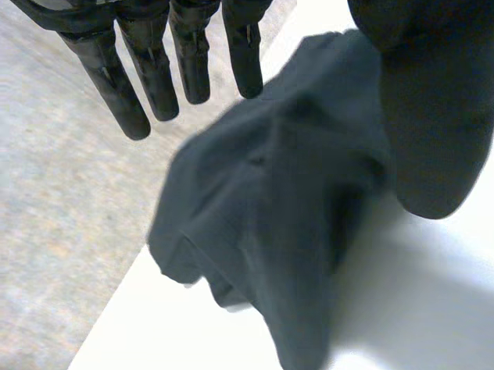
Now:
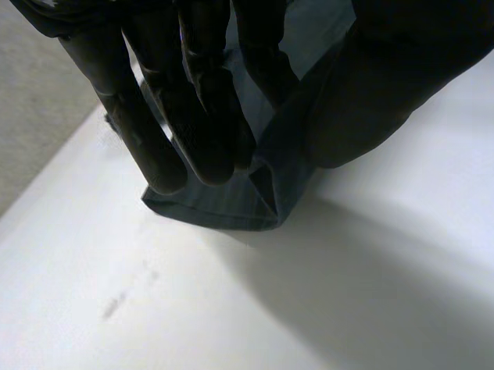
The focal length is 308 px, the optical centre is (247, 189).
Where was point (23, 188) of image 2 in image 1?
[104, 307]
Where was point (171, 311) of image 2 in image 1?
out of view
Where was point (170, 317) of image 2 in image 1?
out of view
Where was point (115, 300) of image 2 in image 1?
out of view
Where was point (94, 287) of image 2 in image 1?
out of view
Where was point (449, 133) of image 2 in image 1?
out of view
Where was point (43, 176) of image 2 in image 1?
[121, 293]
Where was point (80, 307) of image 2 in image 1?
out of view
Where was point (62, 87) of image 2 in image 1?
[133, 200]
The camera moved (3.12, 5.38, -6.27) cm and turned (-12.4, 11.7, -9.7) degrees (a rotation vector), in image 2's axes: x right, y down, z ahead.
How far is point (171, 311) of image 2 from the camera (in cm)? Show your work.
In image 1: out of view, so can't triangulate
Depth by eye ≈ 25.7 cm
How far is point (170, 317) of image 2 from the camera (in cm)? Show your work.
In image 1: out of view, so can't triangulate
Depth by eye ≈ 25.4 cm
